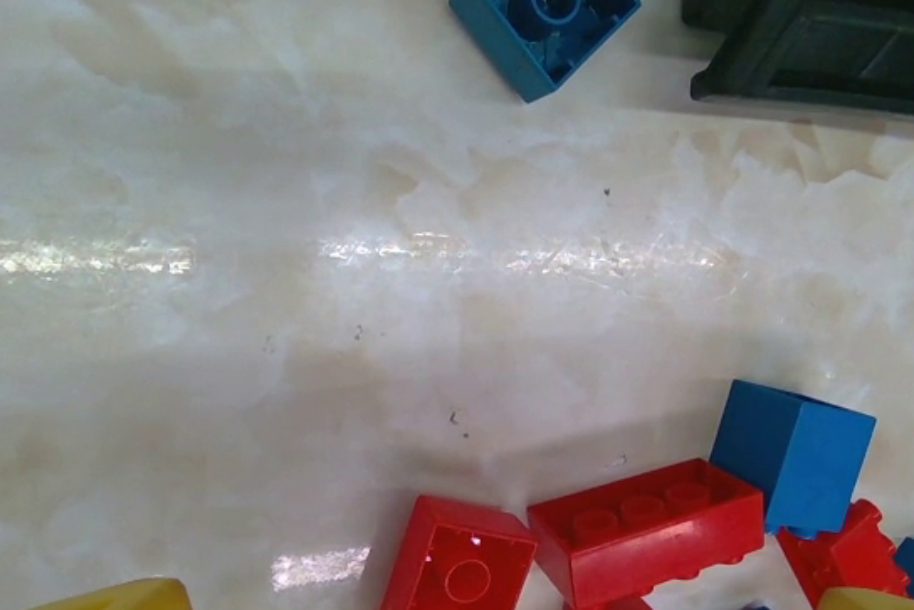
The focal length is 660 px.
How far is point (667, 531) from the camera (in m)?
0.19
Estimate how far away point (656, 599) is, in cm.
23.0
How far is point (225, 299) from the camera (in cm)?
16.5
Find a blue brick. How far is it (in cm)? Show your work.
Position in the image: (795, 446)
Opposite edges: (766, 528), (805, 398)
Size in pixels = √((805 - 766)² + (528 - 398)²) = 136 px
Actual size ≈ 4.1 cm
Distance = focal length × actual size / size in pixels = 660 × 4.1 / 136 = 19.9 cm
